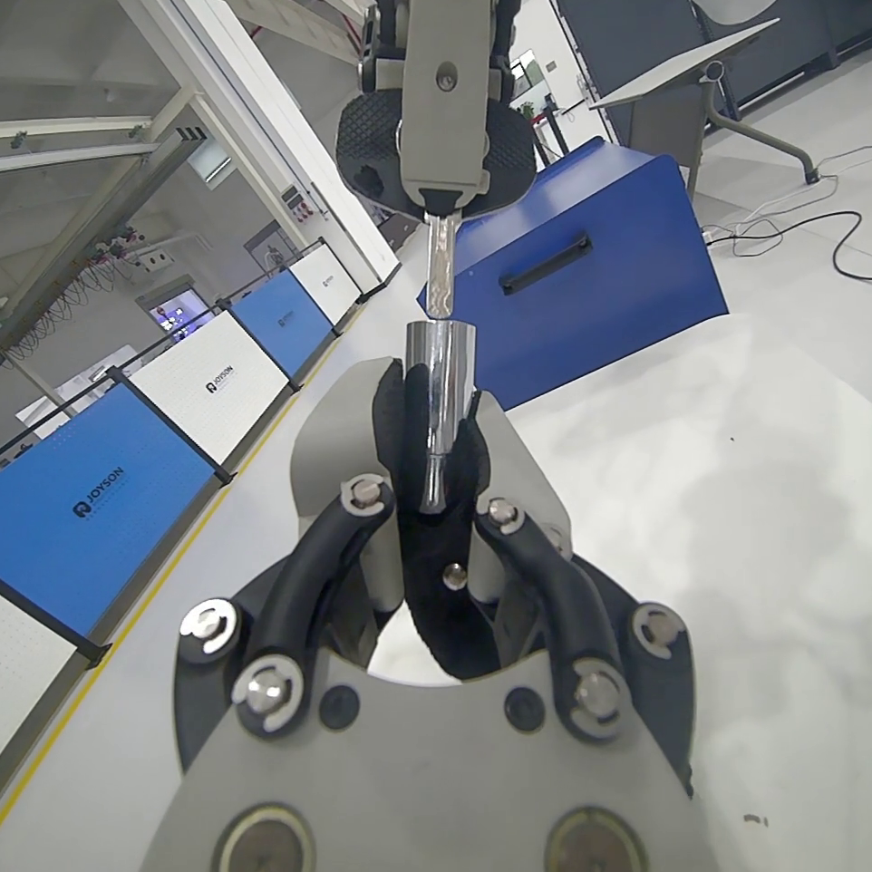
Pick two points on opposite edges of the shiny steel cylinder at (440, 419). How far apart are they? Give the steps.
True size ≈ 4.8 cm
Opposite edges: (440, 320), (440, 511)
Apparent size = 511 − 320 = 191 px
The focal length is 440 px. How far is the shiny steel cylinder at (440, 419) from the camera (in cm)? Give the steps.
Distance = focal length × true size / apparent size = 440 × 4.8 / 191 = 11.1 cm
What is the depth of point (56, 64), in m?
3.91
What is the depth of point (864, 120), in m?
2.12
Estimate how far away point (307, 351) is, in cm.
505.2
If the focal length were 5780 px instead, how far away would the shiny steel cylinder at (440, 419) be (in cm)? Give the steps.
Distance = focal length × true size / apparent size = 5780 × 4.8 / 191 = 145.3 cm
